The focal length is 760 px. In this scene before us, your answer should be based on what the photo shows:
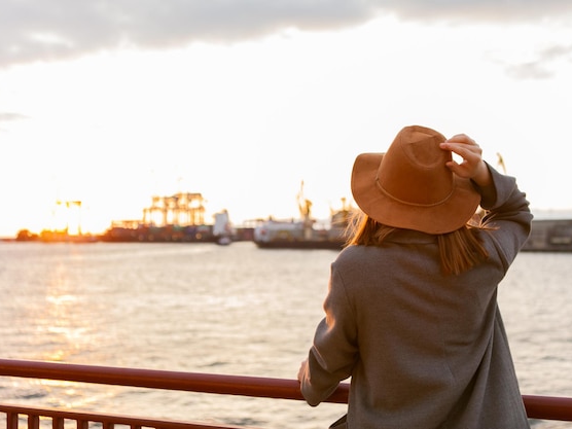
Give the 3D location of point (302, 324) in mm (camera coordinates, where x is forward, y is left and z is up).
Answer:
(31165, -695, -4502)

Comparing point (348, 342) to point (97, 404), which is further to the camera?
point (97, 404)

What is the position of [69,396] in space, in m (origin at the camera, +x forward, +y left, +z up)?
(17.84, 5.05, -4.24)

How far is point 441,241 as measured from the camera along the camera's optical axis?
1697 millimetres

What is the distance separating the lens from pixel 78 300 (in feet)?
157

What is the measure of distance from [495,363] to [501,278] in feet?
0.67

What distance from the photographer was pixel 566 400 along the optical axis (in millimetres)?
2027

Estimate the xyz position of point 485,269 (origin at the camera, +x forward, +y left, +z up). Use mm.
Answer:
(1746, -458, -125)

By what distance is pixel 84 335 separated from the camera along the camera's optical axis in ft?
98.4

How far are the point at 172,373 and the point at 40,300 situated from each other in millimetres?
48483

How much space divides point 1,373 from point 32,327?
3301 cm

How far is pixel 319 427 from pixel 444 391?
40.9 ft

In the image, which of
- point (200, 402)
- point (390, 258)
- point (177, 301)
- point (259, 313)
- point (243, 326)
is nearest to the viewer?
point (390, 258)

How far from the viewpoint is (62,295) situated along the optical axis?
52.3 metres

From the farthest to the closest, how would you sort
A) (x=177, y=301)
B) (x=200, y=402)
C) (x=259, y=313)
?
(x=177, y=301)
(x=259, y=313)
(x=200, y=402)

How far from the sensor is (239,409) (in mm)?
15233

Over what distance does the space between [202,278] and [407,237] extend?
65190mm

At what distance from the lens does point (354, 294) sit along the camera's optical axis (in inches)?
67.1

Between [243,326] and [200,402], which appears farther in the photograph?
[243,326]

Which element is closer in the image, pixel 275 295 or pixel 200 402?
pixel 200 402

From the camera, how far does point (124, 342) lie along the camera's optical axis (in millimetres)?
27628

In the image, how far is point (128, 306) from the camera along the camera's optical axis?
138 feet

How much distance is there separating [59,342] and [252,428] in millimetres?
27522
